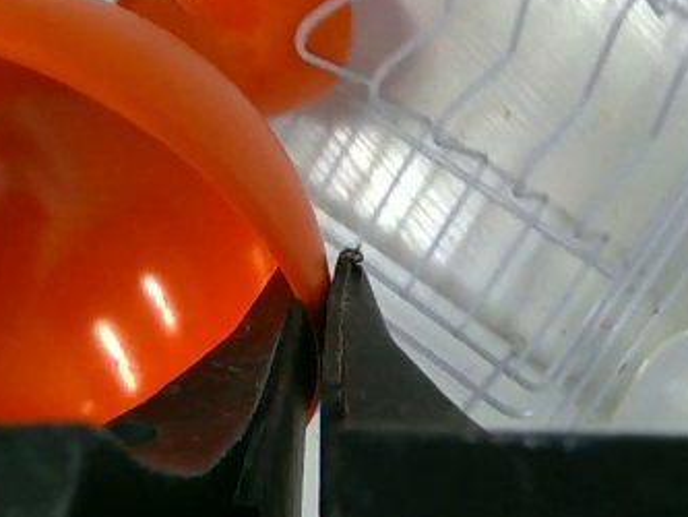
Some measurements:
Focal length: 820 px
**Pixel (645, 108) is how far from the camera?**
0.343 m

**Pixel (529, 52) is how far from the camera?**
0.361 m

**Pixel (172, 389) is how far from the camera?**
0.090 m

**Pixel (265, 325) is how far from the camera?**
0.111 m

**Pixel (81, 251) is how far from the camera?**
0.187 m

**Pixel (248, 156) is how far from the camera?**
0.124 m

